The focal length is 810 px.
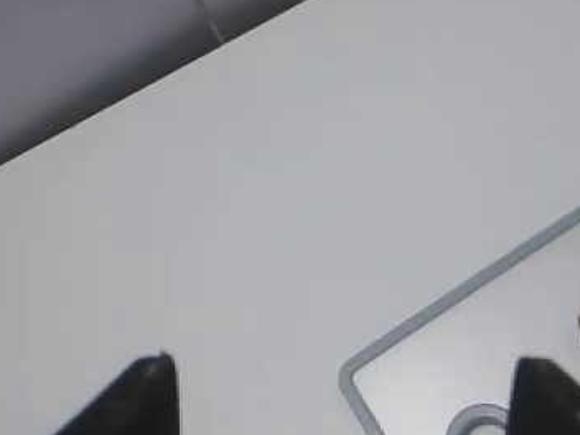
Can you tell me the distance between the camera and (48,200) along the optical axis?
0.580 m

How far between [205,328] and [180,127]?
156 millimetres

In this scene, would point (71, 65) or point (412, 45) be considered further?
point (71, 65)

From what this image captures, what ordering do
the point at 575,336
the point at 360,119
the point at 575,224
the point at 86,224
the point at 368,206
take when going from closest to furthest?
the point at 575,336 < the point at 575,224 < the point at 368,206 < the point at 360,119 < the point at 86,224

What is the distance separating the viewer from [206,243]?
0.519 m

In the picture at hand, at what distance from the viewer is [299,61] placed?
1.855ft

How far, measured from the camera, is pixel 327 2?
1.915 feet

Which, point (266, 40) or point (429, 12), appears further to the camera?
point (266, 40)

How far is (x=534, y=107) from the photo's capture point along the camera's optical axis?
48.7 centimetres

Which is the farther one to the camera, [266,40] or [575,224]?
[266,40]

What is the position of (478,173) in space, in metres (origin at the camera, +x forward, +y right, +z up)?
(0.478, 0.113, 0.026)

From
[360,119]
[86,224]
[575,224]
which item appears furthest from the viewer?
[86,224]

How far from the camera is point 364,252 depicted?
479mm

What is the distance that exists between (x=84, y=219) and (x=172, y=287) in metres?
0.092

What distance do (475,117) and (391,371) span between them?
16.9 centimetres

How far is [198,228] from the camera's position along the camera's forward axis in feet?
1.728

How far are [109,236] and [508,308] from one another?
0.267 metres

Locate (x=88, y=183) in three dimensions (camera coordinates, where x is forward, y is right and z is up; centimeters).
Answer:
(57.5, -14.1, 2.4)

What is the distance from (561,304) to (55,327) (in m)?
0.311

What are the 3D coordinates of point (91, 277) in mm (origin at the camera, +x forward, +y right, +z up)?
(536, -129, -39)

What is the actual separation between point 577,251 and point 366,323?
0.122 metres

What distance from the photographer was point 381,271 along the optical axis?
470 millimetres

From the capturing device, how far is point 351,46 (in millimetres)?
556
